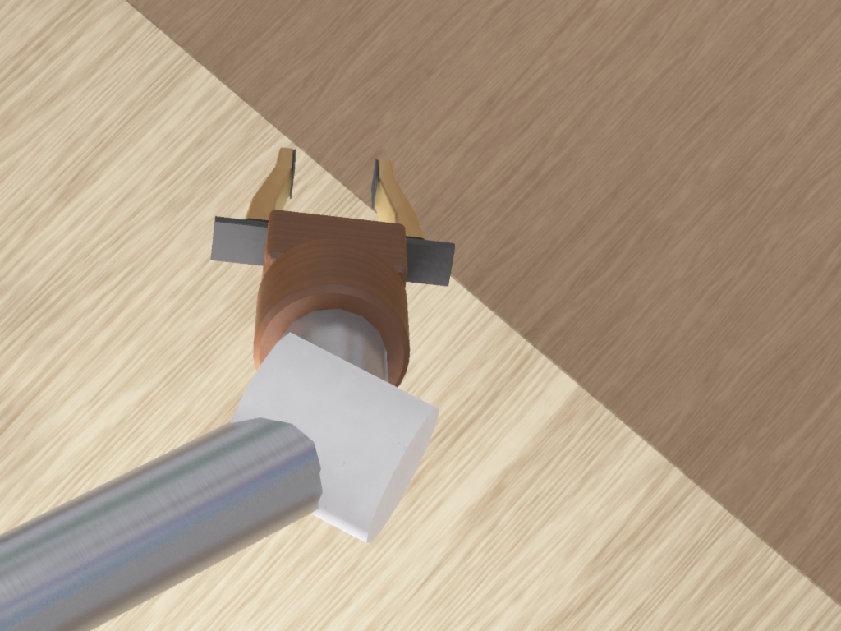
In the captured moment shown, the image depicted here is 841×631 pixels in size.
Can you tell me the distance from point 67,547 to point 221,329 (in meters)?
0.595

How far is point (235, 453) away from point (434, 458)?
52.5 centimetres

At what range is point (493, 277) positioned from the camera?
7.056ft

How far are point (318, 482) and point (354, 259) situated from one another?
0.142 meters

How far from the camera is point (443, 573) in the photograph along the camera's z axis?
1322 mm

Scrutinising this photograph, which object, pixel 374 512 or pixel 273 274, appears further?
pixel 273 274

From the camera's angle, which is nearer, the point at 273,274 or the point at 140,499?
the point at 140,499

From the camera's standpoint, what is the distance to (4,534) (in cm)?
79.6

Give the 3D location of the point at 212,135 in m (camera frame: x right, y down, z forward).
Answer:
(-0.150, -0.130, 1.423)

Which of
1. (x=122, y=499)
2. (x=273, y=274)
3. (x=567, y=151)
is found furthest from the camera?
(x=567, y=151)

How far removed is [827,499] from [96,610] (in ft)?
4.582

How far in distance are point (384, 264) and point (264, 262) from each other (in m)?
0.067

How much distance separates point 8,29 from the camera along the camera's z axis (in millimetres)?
1450

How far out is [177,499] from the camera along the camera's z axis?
0.812 metres

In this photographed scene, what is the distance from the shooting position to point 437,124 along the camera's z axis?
2.208 metres

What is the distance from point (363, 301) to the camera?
923 mm

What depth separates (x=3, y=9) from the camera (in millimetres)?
1455

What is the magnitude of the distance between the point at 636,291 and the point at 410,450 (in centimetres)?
131.6

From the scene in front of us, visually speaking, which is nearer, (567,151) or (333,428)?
(333,428)

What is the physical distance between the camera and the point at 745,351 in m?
2.122

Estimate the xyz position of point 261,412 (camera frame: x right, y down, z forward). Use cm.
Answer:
(-6.8, 4.1, 84.8)

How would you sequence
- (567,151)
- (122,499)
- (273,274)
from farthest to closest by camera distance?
(567,151) > (273,274) > (122,499)

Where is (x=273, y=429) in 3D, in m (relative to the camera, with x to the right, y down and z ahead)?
(-0.063, 0.049, 0.842)
